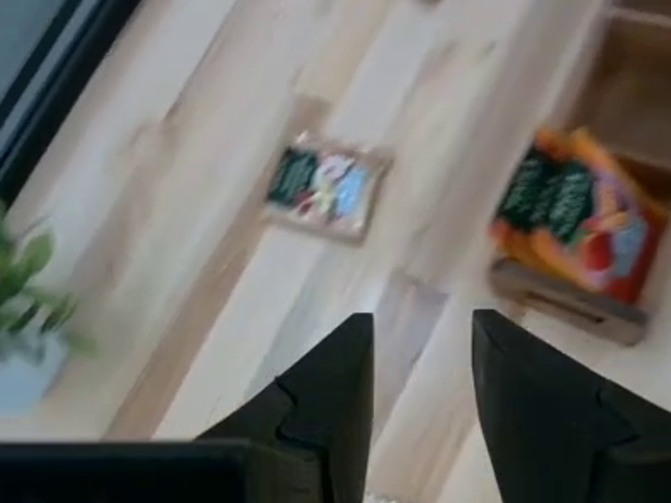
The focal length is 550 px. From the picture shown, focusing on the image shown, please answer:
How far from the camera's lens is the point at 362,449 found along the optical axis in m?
0.088

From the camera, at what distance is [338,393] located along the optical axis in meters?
0.072

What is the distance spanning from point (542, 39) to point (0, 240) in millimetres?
359

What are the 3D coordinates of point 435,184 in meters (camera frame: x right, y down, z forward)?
(0.063, -0.042, 0.340)

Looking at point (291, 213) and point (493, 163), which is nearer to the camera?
point (493, 163)

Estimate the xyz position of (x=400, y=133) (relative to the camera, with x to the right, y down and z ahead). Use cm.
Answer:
(4.3, -7.7, 35.8)

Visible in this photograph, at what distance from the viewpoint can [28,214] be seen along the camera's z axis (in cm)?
45.2

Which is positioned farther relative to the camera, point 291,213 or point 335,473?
point 291,213

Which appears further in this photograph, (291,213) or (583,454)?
(291,213)

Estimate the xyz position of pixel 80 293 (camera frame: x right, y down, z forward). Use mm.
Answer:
(-184, 30, 413)

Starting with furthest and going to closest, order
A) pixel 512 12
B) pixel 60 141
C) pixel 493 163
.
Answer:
pixel 60 141 > pixel 512 12 > pixel 493 163

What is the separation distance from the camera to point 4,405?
37.5 cm

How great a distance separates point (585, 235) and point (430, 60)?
17.4cm

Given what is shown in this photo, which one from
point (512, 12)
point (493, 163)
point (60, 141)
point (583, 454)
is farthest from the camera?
point (60, 141)

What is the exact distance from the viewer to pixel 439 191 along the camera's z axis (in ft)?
1.109

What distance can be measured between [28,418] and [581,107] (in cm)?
42.0

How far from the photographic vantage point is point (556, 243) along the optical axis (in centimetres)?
25.0

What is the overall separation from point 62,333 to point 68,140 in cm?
16.0

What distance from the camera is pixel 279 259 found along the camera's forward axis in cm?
36.4

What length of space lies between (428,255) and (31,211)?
1.059 feet

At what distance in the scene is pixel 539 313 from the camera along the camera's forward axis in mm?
296

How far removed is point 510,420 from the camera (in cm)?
8.1

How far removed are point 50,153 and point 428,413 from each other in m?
0.366
